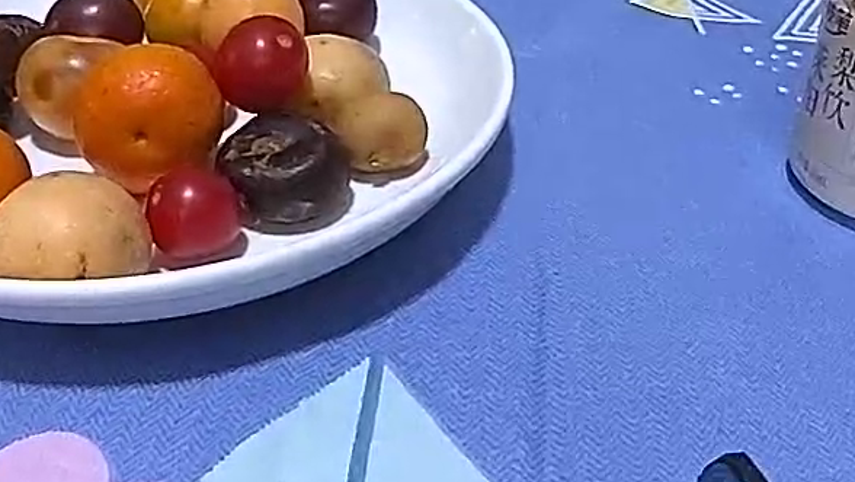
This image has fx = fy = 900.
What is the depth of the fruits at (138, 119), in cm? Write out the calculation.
True size ≈ 4.8 cm
Opposite edges: (77, 147), (216, 84)
Apparent size = √((216 - 77)² + (147 - 84)²) = 153 px
Depth = focal length × true size / apparent size = 900 × 4.8 / 153 = 28.2 cm
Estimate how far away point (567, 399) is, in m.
0.224
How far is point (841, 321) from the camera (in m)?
0.241
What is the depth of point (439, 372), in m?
0.234
